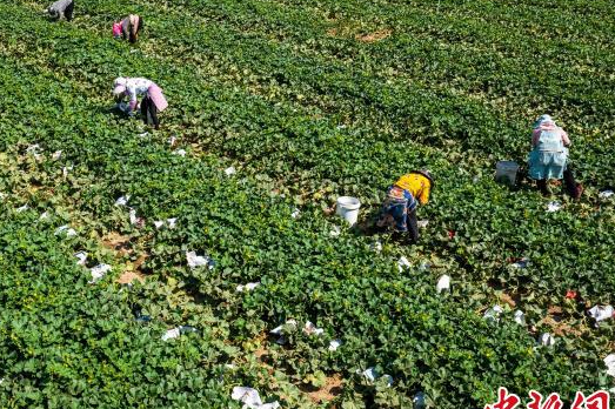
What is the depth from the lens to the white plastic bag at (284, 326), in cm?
743.0
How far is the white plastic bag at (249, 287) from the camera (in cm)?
807.0
